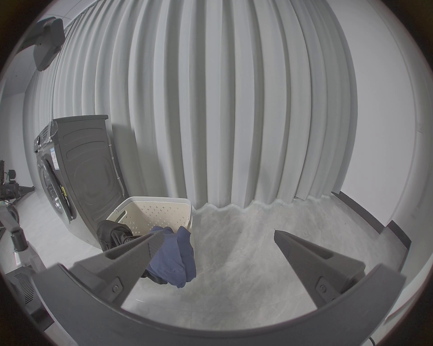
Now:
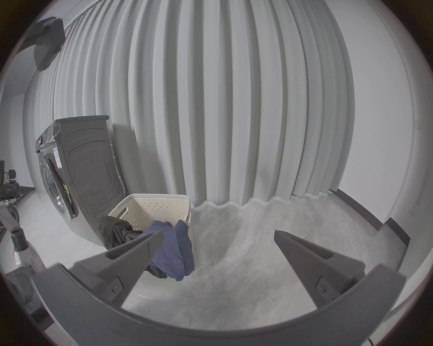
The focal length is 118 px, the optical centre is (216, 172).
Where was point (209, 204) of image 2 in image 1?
[210, 207]
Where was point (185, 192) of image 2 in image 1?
[185, 195]
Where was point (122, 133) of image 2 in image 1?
[122, 133]
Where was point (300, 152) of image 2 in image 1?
[304, 154]
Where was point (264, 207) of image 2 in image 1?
[266, 210]
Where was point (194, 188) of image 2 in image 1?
[195, 190]
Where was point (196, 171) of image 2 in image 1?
[197, 173]
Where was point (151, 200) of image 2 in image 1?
[151, 203]
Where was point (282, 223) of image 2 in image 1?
[284, 227]
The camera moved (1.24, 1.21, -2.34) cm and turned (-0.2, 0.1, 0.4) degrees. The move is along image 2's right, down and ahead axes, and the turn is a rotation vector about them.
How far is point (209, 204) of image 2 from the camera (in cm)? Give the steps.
In image 1: (210, 207)
Lens distortion: small
Without the rotation = (210, 207) rotated by (0.2, -0.1, -0.4) degrees = (210, 207)
Parallax in y = 207 − 204 = 3 px, too small to triangulate
Estimated depth ≈ 105.0 cm
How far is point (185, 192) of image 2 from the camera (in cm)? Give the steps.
In image 1: (185, 195)
Lens distortion: small
Without the rotation = (185, 195) rotated by (0.2, -0.1, -0.4) degrees = (185, 195)
Parallax in y = 195 − 192 = 3 px, too small to triangulate
Estimated depth ≈ 102.6 cm
